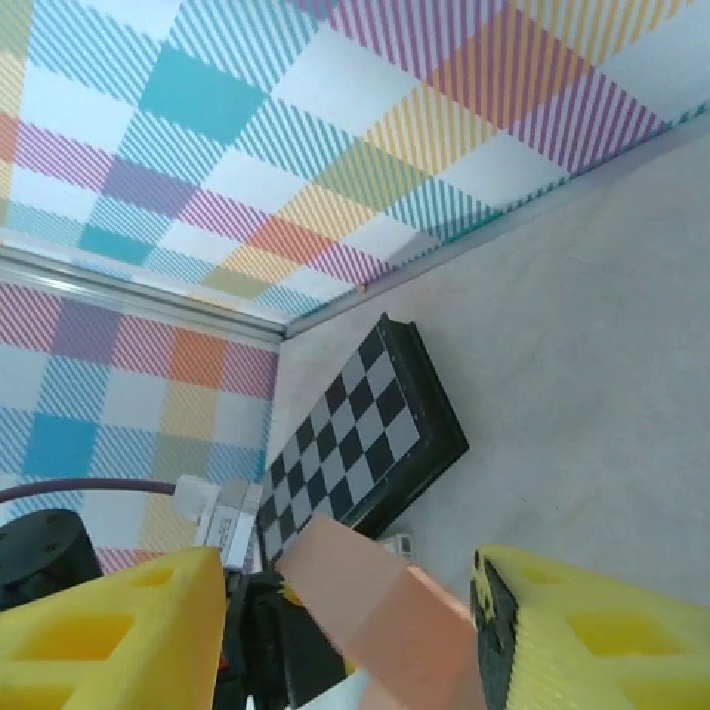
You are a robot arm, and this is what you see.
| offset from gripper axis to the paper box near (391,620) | 2 centimeters to the right, 9 centimeters down. |
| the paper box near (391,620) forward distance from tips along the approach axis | 7 centimeters. |
